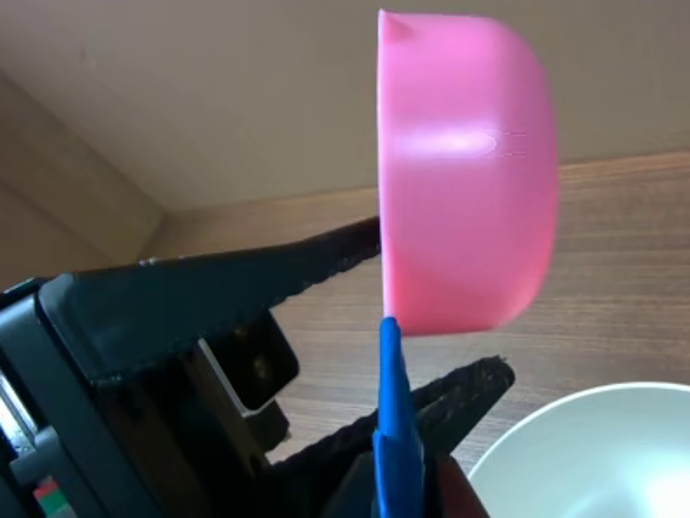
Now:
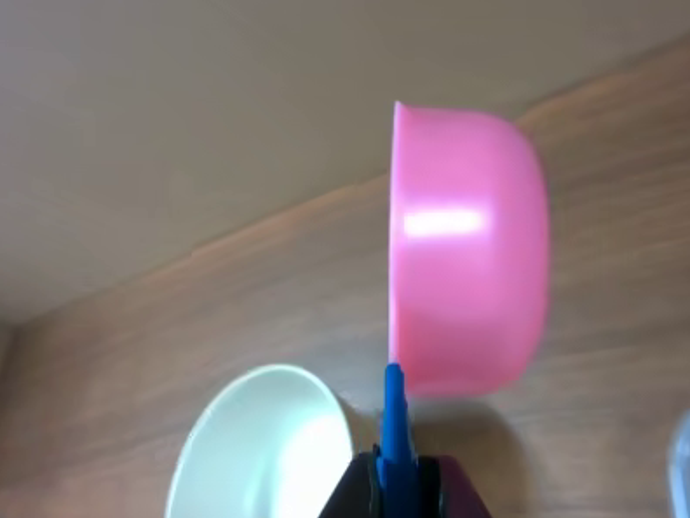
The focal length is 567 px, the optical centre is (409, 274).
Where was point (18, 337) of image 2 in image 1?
[167, 224]
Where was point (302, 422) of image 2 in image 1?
[660, 481]
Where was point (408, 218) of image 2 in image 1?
moved
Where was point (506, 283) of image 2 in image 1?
moved
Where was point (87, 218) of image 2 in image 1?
[320, 106]
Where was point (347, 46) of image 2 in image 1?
out of view
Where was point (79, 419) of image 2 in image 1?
hidden
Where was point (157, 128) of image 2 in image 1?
out of view
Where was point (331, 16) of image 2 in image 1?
out of view
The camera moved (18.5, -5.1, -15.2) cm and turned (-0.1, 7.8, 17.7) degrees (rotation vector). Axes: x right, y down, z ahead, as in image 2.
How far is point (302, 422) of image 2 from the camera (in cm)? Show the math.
Match in image 1: (660, 481)
Lens distortion: small
Without the rotation = (660, 481) rotated by (0.1, -7.8, -17.7) degrees = (620, 399)
Parallax in x = 620 - 302 = 318 px
Pixels from centre = 620 - 409 = 211 px
Depth = (focal length · move right - pixels from centre · move ahead) / parallax = (567 · 18.5 - 211 · (-15.2)) / 318 = (10489.5 - (-3207.2)) / 318 = 13696.7 / 318 = 43.1 cm
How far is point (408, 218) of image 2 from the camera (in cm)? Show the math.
Match in image 1: it moved, so can't triangulate
Depth ≈ 10.7 cm
